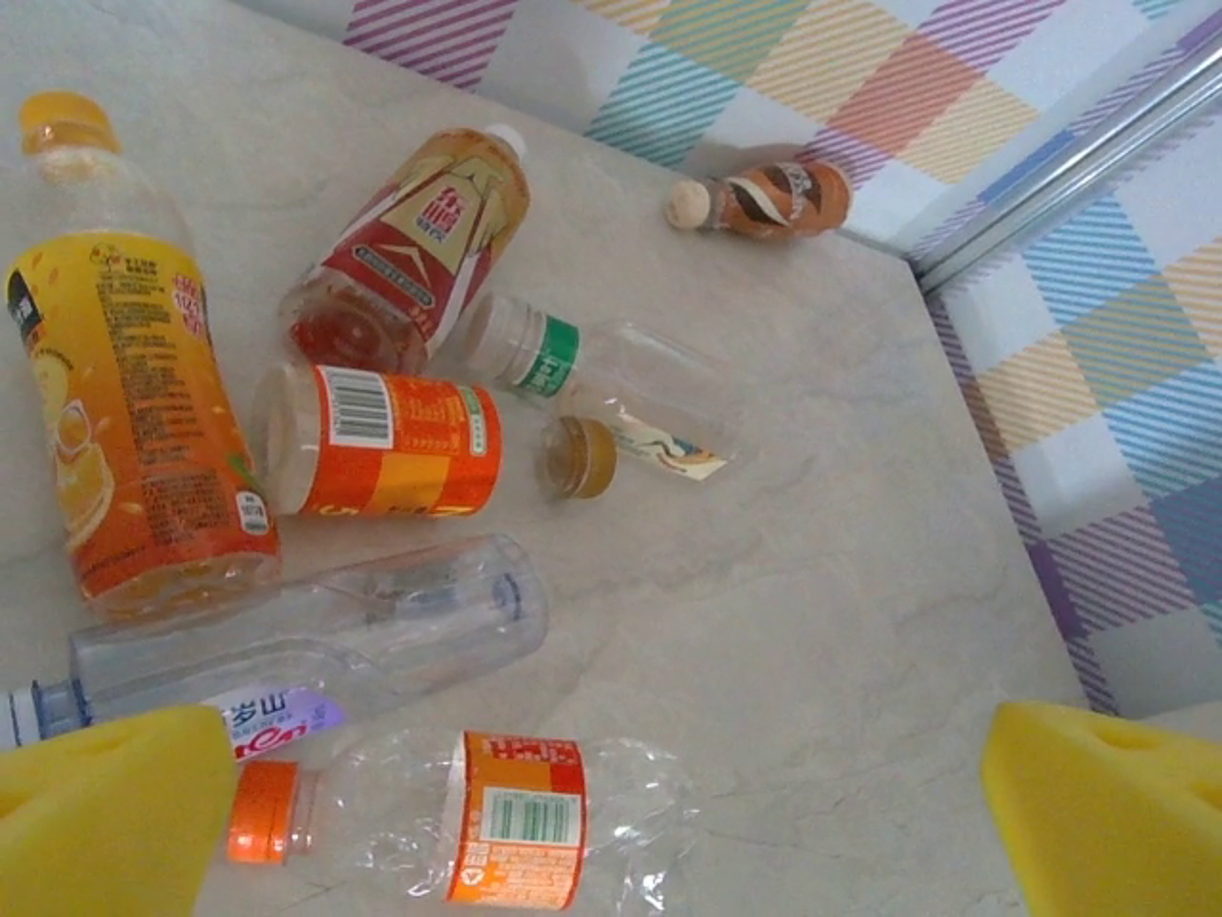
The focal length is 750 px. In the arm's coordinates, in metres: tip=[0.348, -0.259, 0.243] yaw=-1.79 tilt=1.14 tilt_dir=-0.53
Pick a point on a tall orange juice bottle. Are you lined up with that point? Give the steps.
Tall orange juice bottle: pixel (167, 524)
Spot straight below the gripper: (250, 871)
Error right in the image ≈ -0.055 m
Error up in the image ≈ 0.087 m
Image right, in the arm's axes = (cos(yaw), sin(yaw)) = (cos(-1.79), sin(-1.79)) = (-0.217, -0.976)
Image up, in the arm's axes = (-sin(yaw), cos(yaw)) = (0.976, -0.217)
Move = error right × image right + error up × image up = -0.055 × (-0.217, -0.976) + 0.087 × (0.976, -0.217) = (0.097, 0.035) m
Target = tip + move = (0.348, -0.259) + (0.097, 0.035) = (0.445, -0.224) m
Length of the move = √(0.097² + 0.035²) = 0.103 m
Lined up (within 0.02 m)? 0.103 ≥ 0.02, so no
